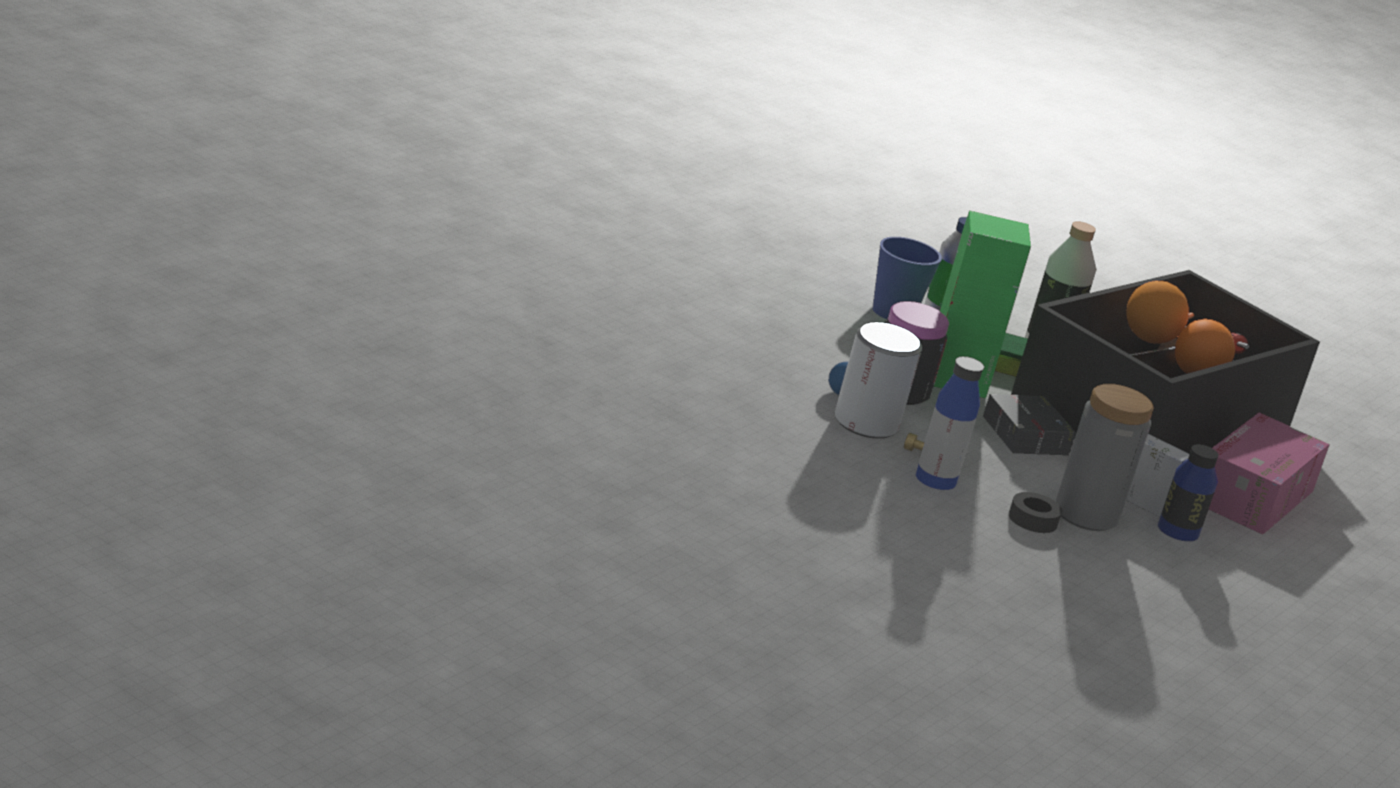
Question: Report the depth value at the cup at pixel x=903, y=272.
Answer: About 3.37 metres

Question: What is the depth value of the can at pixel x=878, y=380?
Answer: About 3.08 metres

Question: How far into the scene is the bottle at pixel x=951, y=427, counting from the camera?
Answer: About 3.00 metres

